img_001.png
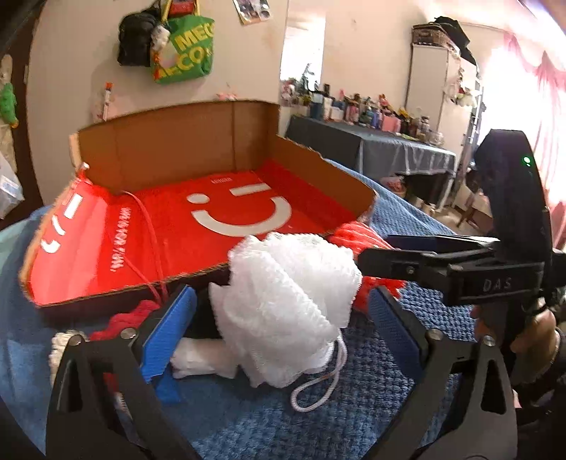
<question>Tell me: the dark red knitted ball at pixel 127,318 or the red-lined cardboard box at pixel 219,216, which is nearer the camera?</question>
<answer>the dark red knitted ball</answer>
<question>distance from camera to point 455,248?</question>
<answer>14.8cm</answer>
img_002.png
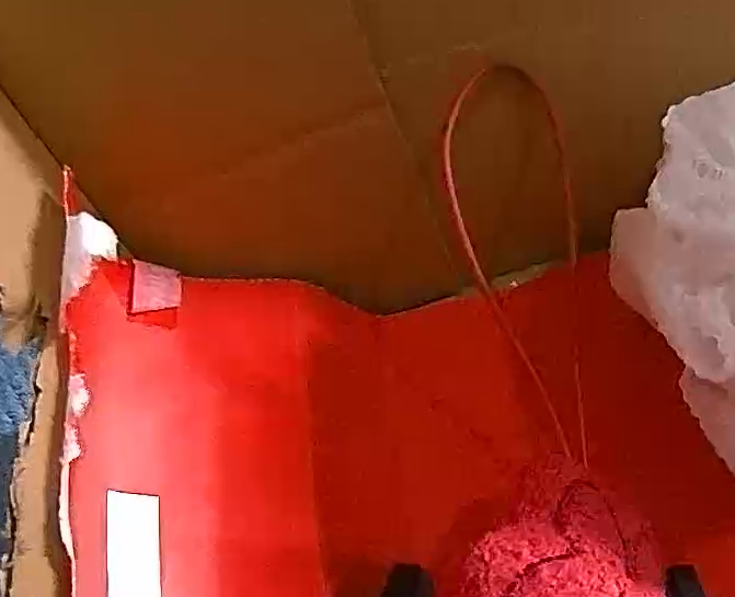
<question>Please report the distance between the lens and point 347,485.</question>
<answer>13.7cm</answer>
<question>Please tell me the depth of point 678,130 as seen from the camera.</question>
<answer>10.6cm</answer>
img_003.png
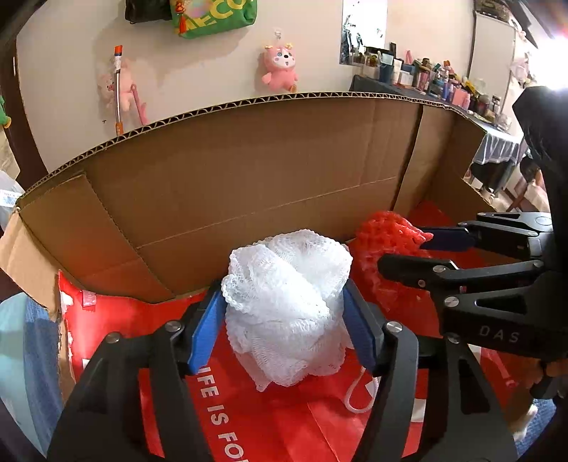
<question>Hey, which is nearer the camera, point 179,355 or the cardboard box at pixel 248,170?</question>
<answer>point 179,355</answer>
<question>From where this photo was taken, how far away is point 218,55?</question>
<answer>70.5cm</answer>
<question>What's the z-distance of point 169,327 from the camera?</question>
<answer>6.9cm</answer>
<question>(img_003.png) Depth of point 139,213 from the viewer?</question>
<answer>9.8cm</answer>
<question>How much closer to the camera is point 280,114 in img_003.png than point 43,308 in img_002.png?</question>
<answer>2.4cm</answer>
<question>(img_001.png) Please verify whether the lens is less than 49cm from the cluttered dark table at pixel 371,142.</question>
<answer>nope</answer>
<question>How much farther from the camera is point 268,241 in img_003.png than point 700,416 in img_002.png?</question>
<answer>2.1cm</answer>
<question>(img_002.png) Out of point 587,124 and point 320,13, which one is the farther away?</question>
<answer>point 587,124</answer>
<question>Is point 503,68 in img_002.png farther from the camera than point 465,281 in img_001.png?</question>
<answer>yep</answer>
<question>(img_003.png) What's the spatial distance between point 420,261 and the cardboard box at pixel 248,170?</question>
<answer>10.8cm</answer>
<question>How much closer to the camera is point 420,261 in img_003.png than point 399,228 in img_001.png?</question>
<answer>18.2cm</answer>
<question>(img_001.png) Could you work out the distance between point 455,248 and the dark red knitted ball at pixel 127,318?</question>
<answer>25.7cm</answer>
